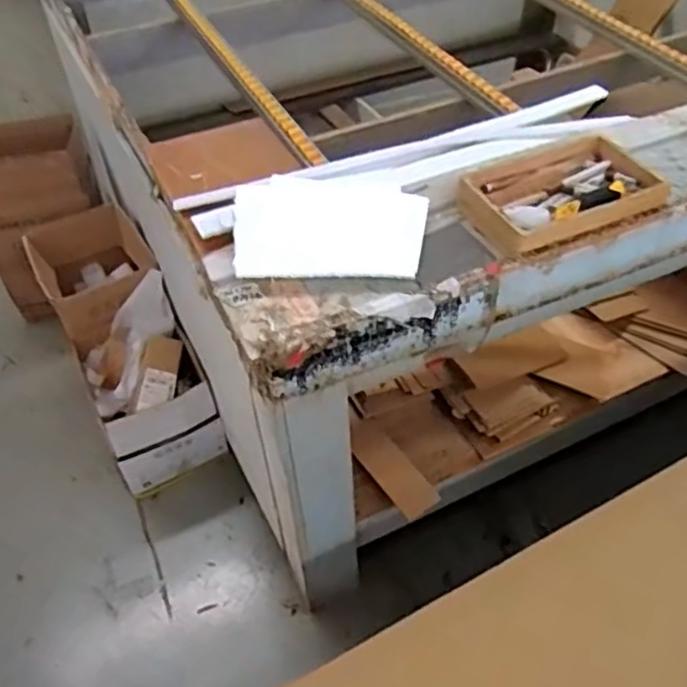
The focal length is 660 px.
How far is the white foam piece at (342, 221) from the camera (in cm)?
101.2
